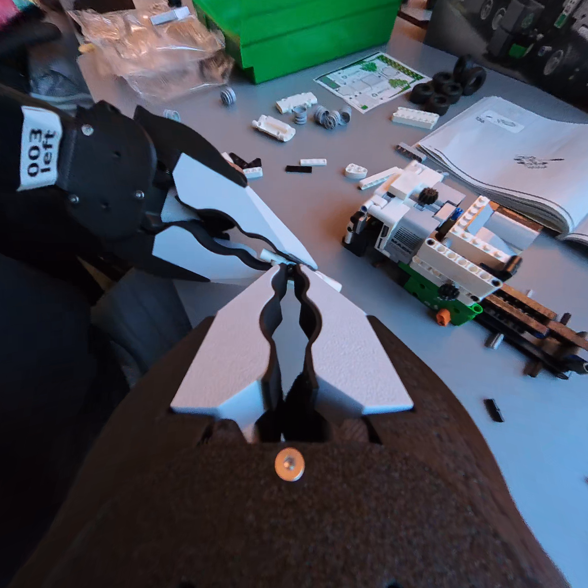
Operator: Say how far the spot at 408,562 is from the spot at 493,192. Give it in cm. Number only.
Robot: 34.3
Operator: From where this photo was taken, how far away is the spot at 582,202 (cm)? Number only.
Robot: 24.5
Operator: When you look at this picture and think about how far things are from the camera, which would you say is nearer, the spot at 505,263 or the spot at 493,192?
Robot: spot at 505,263
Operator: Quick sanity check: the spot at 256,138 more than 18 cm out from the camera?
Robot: Yes.
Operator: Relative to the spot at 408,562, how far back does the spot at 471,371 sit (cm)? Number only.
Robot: 16.1
